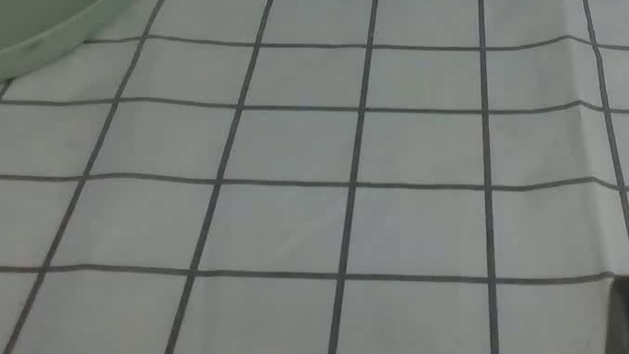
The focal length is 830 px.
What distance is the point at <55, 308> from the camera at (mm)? 271 millimeters.
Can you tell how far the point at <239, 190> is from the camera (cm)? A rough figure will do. 30 centimeters.
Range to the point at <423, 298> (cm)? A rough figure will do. 26 centimeters.
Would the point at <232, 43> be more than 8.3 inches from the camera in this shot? Yes.
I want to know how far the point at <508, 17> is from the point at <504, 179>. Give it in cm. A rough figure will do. 10 centimeters.
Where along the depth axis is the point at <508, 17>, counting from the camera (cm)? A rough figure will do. 35 centimeters.
